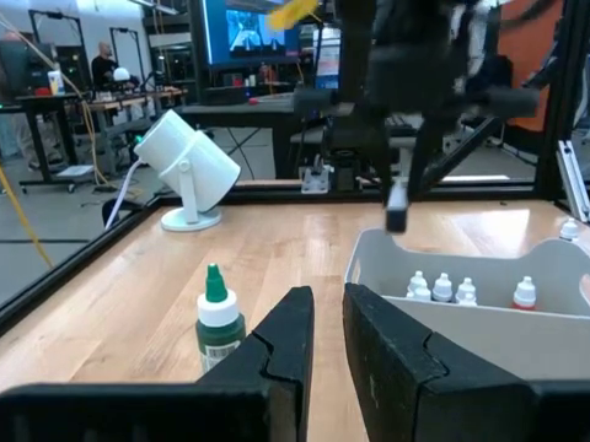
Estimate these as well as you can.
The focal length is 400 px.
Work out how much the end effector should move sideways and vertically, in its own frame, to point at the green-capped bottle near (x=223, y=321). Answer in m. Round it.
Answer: 0.05 m left / 0.10 m down
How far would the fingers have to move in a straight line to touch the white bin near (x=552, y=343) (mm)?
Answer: around 243 mm
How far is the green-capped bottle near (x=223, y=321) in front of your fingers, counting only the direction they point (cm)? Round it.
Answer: around 13 cm
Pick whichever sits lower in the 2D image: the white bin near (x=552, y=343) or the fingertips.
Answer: the white bin near (x=552, y=343)
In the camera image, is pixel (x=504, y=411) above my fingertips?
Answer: no
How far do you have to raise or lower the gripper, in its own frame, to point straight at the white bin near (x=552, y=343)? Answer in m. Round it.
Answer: 0.11 m down
